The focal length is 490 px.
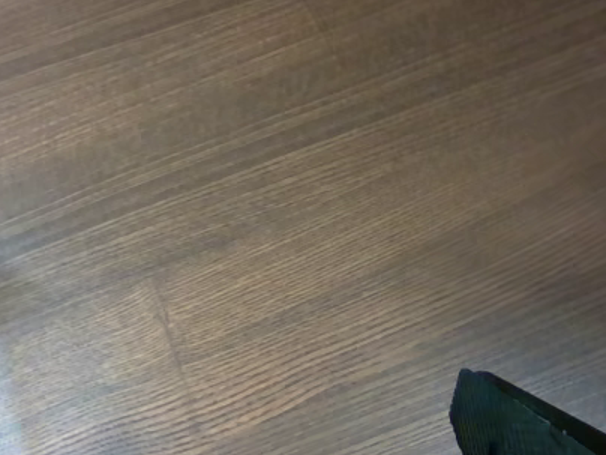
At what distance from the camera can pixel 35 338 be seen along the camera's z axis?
27.4 centimetres

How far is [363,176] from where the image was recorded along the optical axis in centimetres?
31.6

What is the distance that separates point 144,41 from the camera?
1.078ft

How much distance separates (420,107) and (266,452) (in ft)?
0.76

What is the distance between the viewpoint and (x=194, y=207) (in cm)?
30.2

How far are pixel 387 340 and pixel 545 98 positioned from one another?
19.0 centimetres

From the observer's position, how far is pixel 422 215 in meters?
0.31

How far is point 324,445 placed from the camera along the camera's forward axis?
27.5 cm

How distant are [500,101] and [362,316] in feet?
0.55

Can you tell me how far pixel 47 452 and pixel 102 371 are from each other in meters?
0.05

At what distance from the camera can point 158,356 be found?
0.28m

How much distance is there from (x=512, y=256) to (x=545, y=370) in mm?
65

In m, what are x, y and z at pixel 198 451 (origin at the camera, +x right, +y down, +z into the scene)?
(-0.058, 0.124, 0.268)

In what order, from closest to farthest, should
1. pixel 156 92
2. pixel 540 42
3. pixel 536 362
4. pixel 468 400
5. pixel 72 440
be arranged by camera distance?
pixel 468 400 < pixel 72 440 < pixel 536 362 < pixel 156 92 < pixel 540 42

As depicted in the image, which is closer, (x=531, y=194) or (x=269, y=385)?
(x=269, y=385)

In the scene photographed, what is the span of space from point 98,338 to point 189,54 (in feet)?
0.65

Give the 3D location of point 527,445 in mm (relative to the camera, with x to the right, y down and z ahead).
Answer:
(34, 33, 80)

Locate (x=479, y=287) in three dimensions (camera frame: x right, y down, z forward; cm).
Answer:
(10.1, 3.5, 30.4)

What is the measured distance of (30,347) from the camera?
0.27 meters

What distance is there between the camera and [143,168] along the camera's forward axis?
1.002 feet

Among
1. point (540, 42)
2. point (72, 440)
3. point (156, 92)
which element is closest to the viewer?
point (72, 440)

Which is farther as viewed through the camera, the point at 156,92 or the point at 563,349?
the point at 156,92

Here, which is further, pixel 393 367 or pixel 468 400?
pixel 393 367
